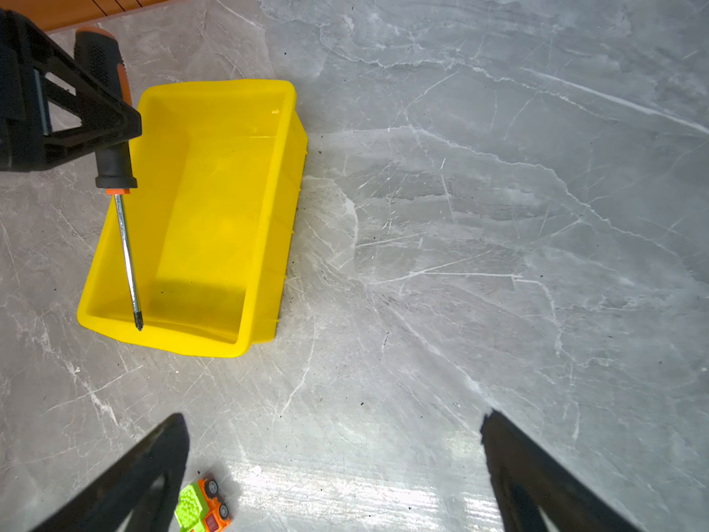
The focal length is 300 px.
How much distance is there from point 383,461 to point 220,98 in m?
0.362

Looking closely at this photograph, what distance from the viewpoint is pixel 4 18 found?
11.2cm

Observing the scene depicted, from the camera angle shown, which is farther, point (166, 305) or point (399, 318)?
point (166, 305)

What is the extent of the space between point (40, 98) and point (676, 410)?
1.480ft

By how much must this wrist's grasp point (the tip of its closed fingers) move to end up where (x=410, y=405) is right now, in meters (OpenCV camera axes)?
(0.056, 0.068, 0.180)

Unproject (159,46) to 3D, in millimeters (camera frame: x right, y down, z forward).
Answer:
(-293, -306, 424)

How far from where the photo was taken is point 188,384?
0.312m

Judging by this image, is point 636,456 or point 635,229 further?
point 635,229

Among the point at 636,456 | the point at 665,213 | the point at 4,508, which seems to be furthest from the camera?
the point at 4,508

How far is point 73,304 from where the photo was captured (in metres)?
0.355

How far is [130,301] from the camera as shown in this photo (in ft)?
1.000

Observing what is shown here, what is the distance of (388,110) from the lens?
340 millimetres

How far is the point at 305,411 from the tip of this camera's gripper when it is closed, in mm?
214

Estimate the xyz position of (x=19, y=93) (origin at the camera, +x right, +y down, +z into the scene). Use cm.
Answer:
(-14.8, -7.0, 12.0)

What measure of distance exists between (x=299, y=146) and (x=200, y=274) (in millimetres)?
174

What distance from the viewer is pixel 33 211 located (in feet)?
1.307

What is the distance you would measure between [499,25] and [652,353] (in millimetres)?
335

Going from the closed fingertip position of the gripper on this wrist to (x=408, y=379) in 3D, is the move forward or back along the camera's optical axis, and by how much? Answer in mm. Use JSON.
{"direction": "forward", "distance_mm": 185}

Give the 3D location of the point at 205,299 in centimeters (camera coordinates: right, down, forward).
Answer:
(-16.7, 3.5, 32.3)

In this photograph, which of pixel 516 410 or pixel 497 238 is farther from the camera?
pixel 497 238

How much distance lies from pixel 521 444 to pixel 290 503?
272 mm

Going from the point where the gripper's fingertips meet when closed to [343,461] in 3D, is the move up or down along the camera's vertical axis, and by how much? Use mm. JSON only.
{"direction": "down", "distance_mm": 118}

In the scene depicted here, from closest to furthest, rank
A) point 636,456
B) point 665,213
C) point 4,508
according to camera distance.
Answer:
point 636,456, point 665,213, point 4,508

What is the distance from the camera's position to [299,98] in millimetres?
364

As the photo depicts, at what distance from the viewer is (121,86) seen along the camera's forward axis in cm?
18.8

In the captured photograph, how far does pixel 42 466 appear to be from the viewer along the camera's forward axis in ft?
1.046

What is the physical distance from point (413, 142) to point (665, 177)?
223 millimetres
